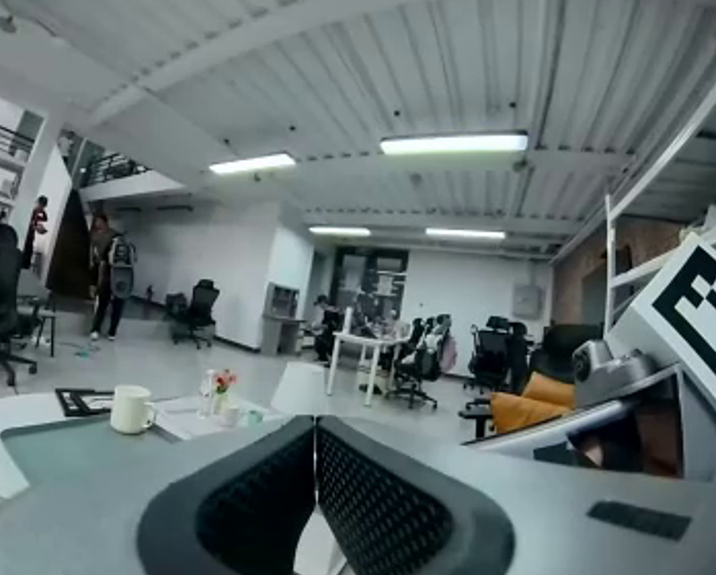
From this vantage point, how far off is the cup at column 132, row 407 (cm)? 54.7 cm.
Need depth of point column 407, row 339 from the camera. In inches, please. 183.8 in.
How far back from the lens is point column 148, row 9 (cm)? 144.0 cm.
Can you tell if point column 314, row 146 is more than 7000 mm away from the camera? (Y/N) N.
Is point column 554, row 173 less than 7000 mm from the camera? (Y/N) Y.
